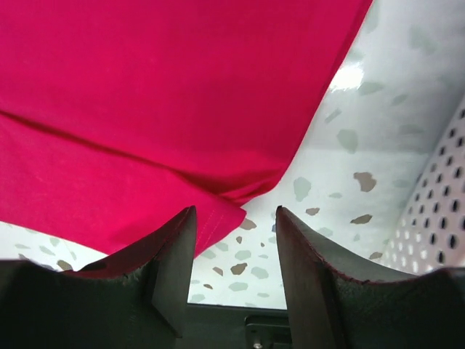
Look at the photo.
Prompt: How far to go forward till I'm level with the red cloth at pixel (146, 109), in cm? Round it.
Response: 6 cm

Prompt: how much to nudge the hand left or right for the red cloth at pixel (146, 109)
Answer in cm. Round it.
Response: Left: 6 cm

